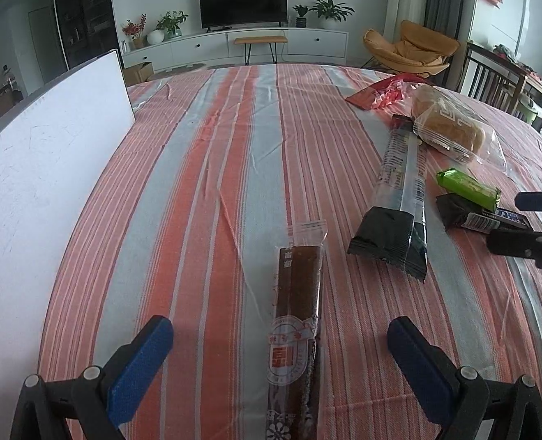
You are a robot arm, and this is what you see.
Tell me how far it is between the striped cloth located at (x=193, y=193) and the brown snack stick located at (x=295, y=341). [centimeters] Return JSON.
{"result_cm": 11.9}
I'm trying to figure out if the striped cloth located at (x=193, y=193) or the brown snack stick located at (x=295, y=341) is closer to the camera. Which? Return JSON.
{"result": "brown snack stick"}
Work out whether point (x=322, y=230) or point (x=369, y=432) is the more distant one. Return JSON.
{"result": "point (x=322, y=230)"}
